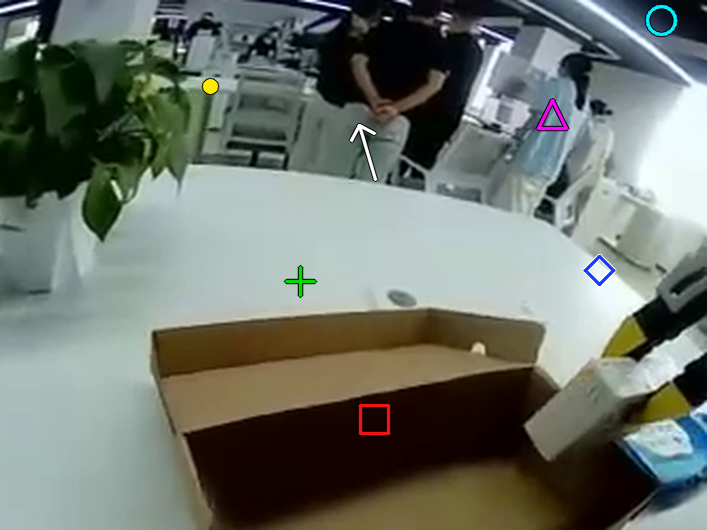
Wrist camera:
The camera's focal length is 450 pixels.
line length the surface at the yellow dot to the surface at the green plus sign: 2.78 m
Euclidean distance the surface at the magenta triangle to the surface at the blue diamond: 1.54 m
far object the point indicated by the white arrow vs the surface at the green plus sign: the point indicated by the white arrow
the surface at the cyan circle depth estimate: 3.43 m
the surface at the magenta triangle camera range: 2.20 m
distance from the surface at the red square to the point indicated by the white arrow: 2.09 m
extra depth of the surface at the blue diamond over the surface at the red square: 0.69 m
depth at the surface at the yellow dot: 2.86 m
